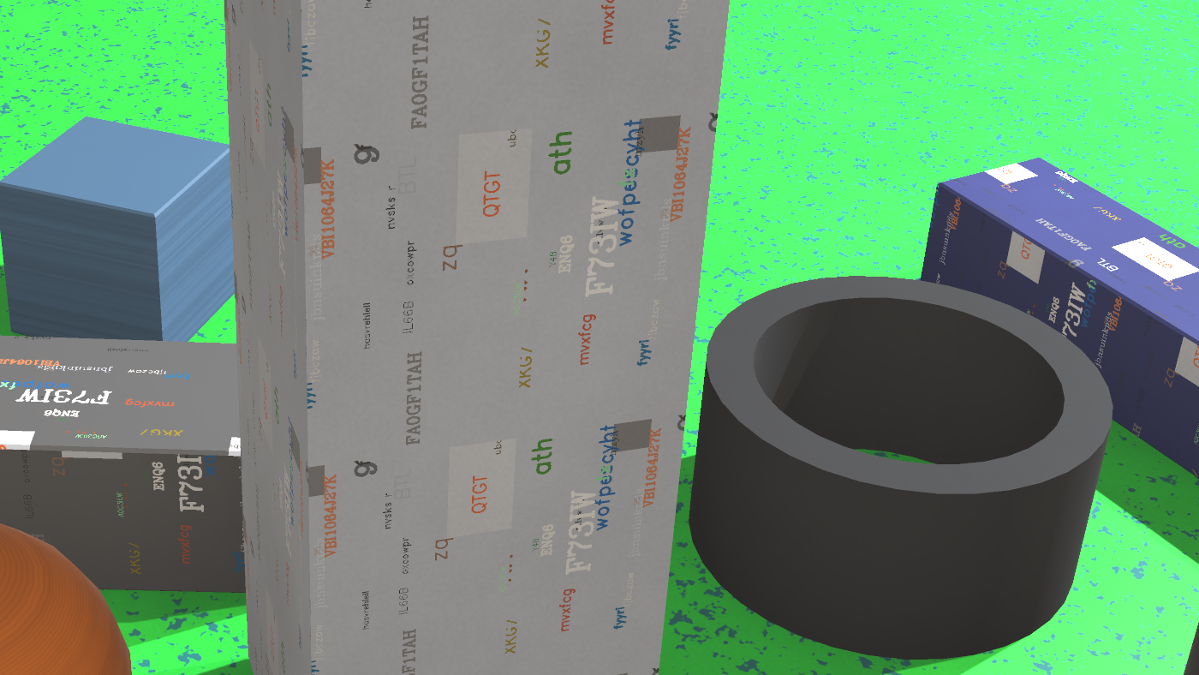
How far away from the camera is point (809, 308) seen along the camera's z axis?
49.7 cm

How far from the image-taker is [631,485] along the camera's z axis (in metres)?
0.36

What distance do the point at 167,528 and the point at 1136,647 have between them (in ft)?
0.76

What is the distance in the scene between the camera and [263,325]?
1.175 ft

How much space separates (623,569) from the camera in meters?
0.37

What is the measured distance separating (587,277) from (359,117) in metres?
0.05

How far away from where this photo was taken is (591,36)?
30.5 centimetres

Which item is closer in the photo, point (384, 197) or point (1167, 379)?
point (384, 197)

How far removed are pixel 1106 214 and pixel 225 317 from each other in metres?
0.26

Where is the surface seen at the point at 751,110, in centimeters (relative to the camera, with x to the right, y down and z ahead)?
(5.7, -8.4, 71.7)

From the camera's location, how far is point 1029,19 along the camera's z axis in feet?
2.68

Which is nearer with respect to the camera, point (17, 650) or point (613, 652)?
point (17, 650)

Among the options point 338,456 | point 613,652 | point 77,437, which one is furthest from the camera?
point 77,437

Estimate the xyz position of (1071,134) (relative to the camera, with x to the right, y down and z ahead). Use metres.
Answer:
(0.176, -0.076, 0.718)

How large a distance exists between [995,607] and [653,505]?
0.414 feet

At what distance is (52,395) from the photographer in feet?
1.48

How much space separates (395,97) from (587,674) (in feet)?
0.44

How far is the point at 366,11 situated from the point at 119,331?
0.27m

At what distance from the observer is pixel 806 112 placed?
71.9cm

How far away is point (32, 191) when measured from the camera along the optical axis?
52.3 centimetres

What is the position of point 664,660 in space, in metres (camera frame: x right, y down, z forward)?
(0.015, 0.075, 0.447)

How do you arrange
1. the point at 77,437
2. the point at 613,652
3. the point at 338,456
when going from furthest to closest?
1. the point at 77,437
2. the point at 613,652
3. the point at 338,456
